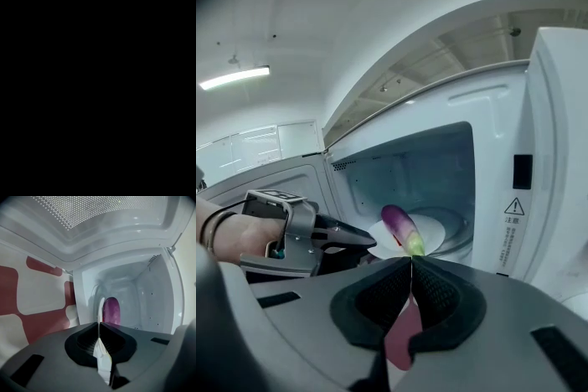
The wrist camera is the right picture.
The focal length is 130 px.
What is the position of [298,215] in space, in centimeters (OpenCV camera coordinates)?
(-10.6, 2.2, 13.1)

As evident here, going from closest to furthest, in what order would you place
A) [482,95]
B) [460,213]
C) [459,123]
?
[482,95]
[459,123]
[460,213]

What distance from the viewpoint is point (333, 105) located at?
7.133ft

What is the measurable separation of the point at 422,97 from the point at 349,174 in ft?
0.861

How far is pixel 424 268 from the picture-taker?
0.084 meters

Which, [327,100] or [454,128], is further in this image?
[327,100]

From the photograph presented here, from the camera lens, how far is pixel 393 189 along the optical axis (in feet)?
1.434

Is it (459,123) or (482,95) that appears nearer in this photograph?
(482,95)

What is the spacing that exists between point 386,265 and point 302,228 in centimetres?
10.2

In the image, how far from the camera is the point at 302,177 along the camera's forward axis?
0.252m

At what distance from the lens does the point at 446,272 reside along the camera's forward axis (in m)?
0.072

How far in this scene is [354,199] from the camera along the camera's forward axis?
33.0 centimetres

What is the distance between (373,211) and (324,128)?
3.632m

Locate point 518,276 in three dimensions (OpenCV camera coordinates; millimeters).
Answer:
(104, 71, 65)

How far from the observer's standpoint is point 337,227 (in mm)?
176

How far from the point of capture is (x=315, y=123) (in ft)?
9.304

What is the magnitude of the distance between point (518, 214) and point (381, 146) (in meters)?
0.159

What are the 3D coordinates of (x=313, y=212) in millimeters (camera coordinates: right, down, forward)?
(-96, 19, 144)

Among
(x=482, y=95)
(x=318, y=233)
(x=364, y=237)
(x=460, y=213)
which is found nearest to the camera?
(x=482, y=95)

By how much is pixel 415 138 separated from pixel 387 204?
31.7 centimetres

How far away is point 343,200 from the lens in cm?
30.6

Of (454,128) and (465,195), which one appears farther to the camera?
(465,195)

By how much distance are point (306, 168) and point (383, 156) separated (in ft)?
0.692
